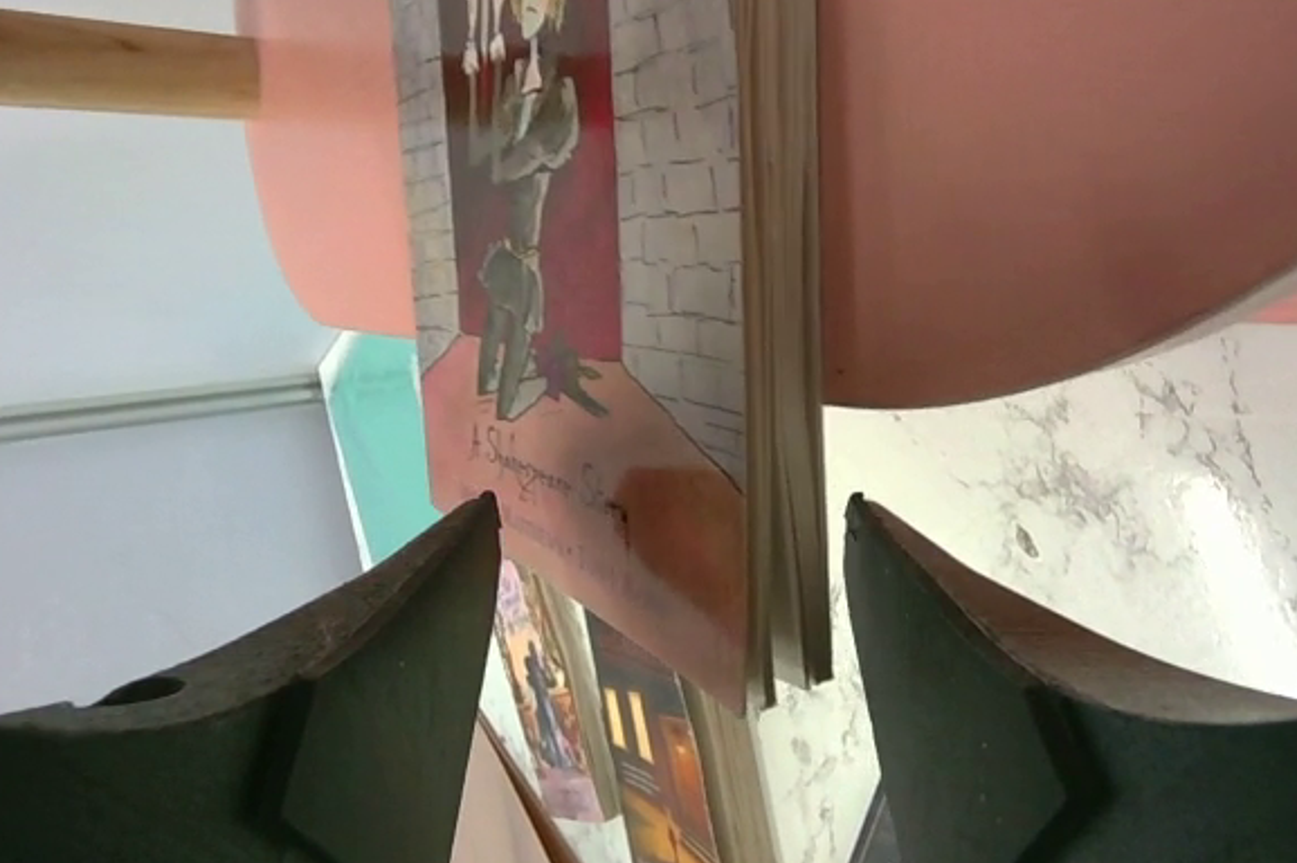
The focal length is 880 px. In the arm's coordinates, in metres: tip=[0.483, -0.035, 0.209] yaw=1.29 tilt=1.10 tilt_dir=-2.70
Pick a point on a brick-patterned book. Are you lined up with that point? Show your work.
Brick-patterned book: at (572, 196)
Spot straight below the gripper: (669, 522)
Gap right in the image ~ -0.010 m
Gap up in the image ~ 0.054 m
Image right, in the arm's axes = (cos(yaw), sin(yaw)) = (cos(1.29), sin(1.29)) = (0.277, 0.961)
Image up, in the arm's axes = (-sin(yaw), cos(yaw)) = (-0.961, 0.277)
Move = gap right * image right + gap up * image up = -0.010 * (0.277, 0.961) + 0.054 * (-0.961, 0.277) = (-0.055, 0.005) m
New position = tip + move = (0.483, -0.035) + (-0.055, 0.005) = (0.428, -0.030) m
Length of the move = sqrt((-0.055)**2 + 0.005**2) = 0.055 m
Lined up (within 0.02 m)? 0.055 >= 0.02, so no
